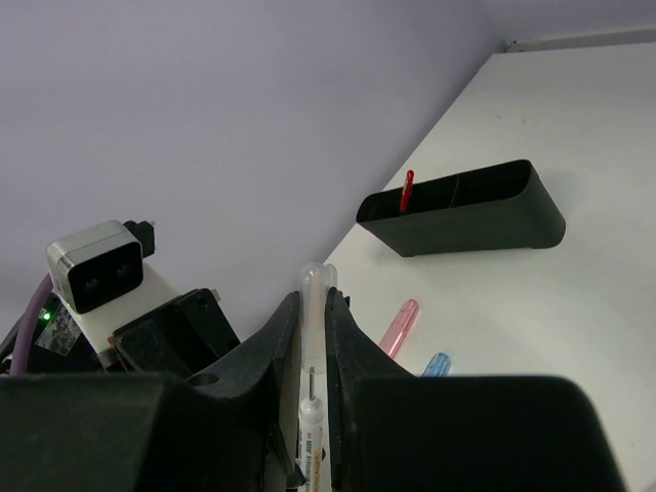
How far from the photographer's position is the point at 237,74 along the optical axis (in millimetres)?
598

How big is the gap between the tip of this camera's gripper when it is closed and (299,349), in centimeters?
2.1

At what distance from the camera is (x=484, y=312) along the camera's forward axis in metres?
0.45

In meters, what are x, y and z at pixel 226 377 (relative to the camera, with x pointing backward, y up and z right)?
(-0.074, -0.024, -0.019)

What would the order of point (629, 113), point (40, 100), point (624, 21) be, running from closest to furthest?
point (629, 113) → point (40, 100) → point (624, 21)

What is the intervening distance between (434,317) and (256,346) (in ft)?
1.43

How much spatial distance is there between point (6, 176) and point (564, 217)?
692mm

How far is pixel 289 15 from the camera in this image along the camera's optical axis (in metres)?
0.60

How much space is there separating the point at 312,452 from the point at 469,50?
75.3cm

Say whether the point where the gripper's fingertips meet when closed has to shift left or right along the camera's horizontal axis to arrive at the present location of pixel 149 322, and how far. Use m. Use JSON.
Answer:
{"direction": "left", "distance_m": 0.096}

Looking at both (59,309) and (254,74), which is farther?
(254,74)

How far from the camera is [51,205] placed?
558 millimetres

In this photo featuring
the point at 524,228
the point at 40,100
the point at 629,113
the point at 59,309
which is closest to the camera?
the point at 59,309

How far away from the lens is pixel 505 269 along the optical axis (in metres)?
0.47

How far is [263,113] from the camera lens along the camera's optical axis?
632 millimetres

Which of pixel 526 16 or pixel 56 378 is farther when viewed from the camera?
pixel 526 16

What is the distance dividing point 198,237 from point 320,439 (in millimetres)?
535

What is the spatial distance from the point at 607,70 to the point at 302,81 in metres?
0.42

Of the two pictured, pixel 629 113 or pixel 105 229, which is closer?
pixel 105 229

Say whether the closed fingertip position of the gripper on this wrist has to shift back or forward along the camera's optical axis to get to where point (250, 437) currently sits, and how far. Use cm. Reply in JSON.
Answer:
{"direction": "back", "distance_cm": 9.1}

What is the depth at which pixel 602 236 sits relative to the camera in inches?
15.99

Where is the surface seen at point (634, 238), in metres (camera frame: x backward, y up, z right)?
(-0.383, 0.010, 0.292)

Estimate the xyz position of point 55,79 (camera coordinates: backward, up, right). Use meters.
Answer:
(-0.511, 0.217, -0.350)

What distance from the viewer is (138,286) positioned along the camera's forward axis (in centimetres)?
24.3

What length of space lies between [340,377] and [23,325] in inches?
10.31

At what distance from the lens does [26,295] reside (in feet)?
1.93

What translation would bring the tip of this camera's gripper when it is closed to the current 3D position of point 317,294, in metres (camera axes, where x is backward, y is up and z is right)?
(0.007, 0.003, 0.001)
